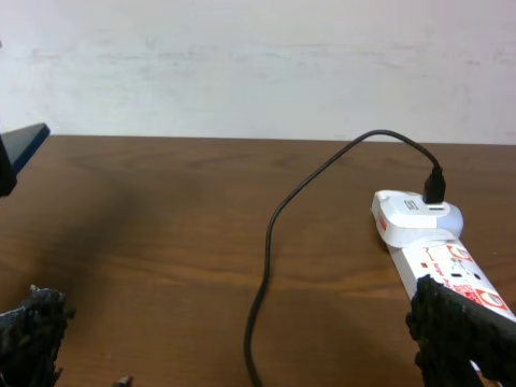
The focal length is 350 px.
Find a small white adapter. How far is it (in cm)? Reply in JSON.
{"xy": [418, 226], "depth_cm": 31.6}
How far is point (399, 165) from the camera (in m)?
0.515
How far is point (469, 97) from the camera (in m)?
0.549
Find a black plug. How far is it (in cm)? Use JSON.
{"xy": [435, 184], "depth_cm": 32.5}
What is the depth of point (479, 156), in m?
0.529
